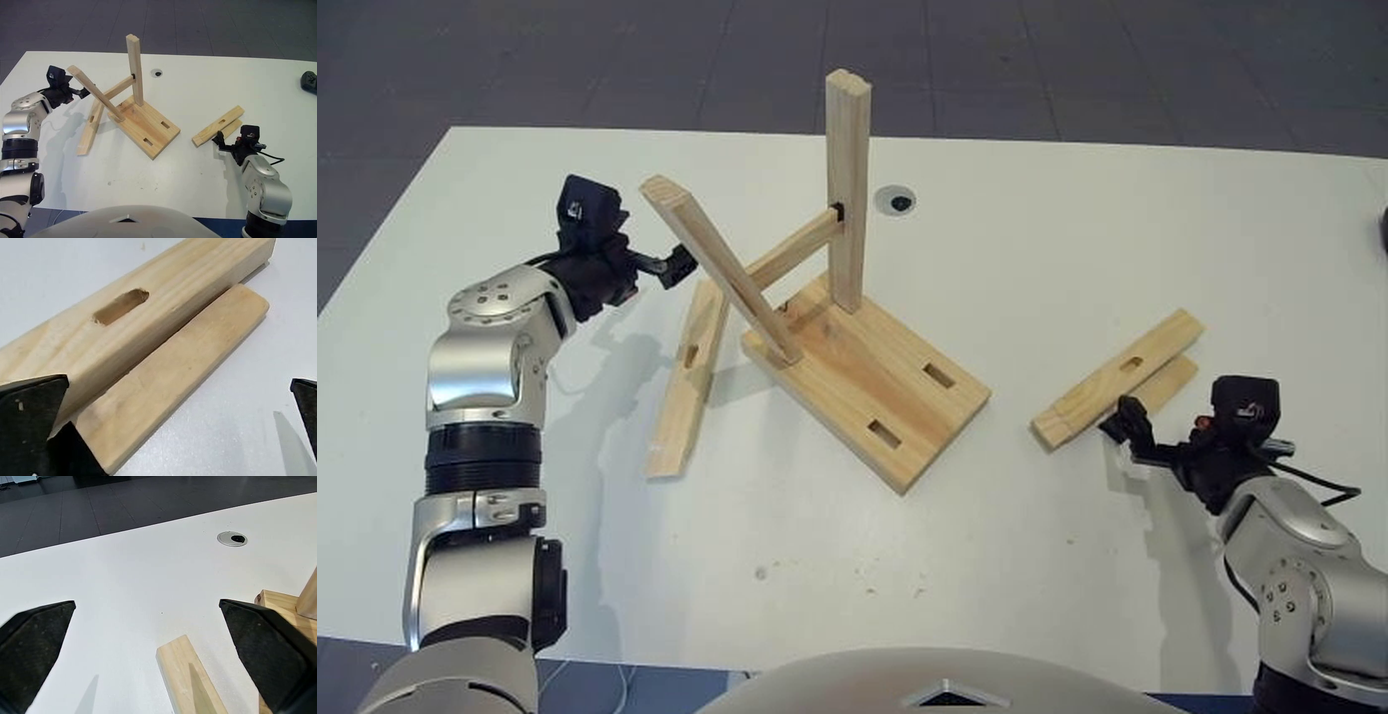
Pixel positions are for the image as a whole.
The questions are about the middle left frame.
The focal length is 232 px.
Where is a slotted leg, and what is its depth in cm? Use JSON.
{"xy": [122, 312], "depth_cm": 12.0}
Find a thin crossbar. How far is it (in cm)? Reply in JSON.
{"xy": [174, 373], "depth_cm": 11.4}
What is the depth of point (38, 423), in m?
0.081
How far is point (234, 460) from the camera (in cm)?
10.9
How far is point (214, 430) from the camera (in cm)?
11.5
